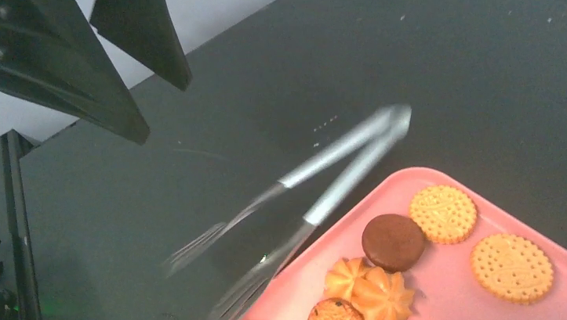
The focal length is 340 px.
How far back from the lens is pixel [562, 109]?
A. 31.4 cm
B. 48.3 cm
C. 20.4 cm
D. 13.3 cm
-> A
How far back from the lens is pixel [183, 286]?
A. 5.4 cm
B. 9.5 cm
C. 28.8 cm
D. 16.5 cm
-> C
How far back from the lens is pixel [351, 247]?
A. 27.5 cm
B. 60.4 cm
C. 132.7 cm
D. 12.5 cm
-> A
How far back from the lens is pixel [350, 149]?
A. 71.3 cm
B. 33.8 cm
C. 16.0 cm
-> B
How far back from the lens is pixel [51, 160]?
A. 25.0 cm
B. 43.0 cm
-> B
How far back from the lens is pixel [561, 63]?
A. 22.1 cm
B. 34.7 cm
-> B
